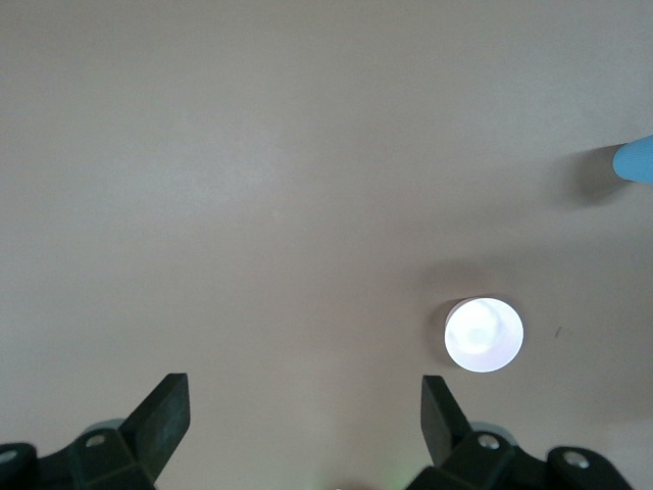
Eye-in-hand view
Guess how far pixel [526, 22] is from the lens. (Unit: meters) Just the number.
0.558
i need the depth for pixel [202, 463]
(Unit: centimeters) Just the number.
70.2
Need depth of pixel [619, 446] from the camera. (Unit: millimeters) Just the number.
661
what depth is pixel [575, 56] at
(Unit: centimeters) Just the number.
56.2
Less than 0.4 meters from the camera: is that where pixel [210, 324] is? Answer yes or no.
no
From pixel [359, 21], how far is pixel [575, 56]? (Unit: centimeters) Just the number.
31.4
